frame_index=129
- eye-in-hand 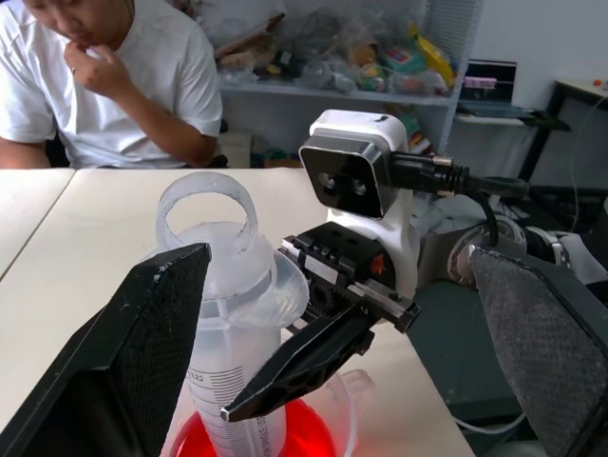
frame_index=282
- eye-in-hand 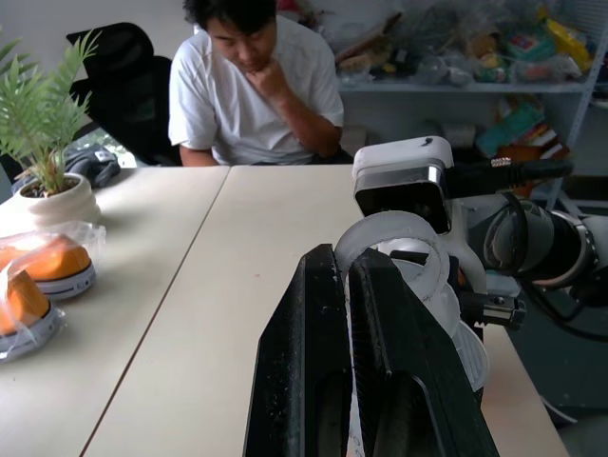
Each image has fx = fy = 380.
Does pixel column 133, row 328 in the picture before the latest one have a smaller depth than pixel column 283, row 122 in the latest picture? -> Yes.
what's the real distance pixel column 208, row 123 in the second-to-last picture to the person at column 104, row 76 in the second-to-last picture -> Around 10 in.
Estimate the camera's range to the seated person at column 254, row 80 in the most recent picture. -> Around 35 in.
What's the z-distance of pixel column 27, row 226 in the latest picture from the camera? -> Around 22 in.
